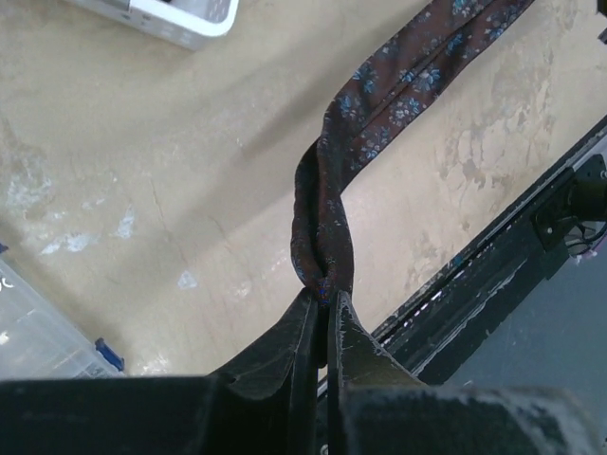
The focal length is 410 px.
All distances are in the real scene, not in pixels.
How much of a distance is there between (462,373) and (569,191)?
0.329 meters

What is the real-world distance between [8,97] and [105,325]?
0.190 meters

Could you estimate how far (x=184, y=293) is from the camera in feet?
1.267

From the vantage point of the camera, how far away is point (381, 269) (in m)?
0.476

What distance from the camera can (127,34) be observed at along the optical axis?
1.150ft

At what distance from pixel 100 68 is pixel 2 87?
66mm

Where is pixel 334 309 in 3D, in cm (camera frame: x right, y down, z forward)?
(0.9, 2.3, 11.7)

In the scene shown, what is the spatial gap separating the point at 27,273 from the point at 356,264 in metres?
0.299

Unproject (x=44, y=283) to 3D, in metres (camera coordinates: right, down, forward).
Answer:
(-0.202, 0.044, 0.342)

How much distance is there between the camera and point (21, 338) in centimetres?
32.9

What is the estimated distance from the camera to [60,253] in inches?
13.57

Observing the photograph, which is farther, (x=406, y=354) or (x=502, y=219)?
(x=502, y=219)

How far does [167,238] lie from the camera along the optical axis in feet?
1.236

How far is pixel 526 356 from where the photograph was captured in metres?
0.590

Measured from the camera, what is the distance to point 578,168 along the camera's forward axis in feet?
2.014

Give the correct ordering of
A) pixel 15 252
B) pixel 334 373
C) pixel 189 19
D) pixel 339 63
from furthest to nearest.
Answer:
pixel 339 63
pixel 15 252
pixel 189 19
pixel 334 373

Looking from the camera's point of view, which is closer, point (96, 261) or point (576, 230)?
point (96, 261)
